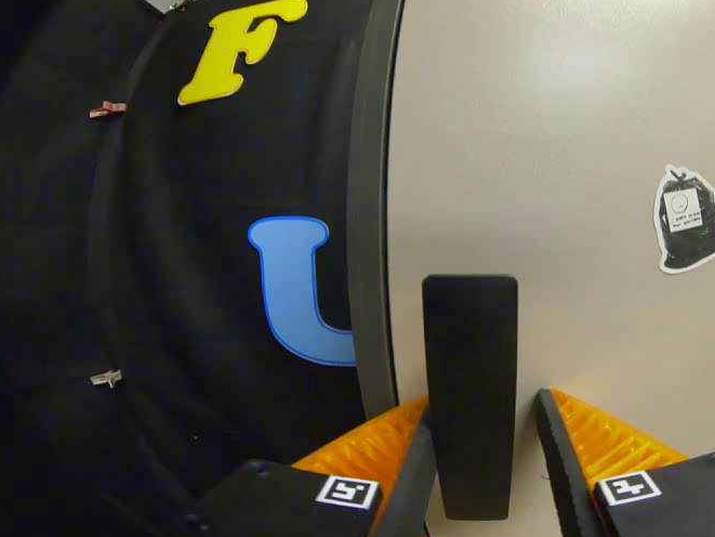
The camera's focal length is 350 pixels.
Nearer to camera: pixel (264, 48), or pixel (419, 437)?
Pixel (419, 437).
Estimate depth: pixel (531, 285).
4.7 inches.
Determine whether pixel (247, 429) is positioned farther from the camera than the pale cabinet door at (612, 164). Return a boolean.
True
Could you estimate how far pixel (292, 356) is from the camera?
25.0 inches.
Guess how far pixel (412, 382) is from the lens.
5.5 inches.
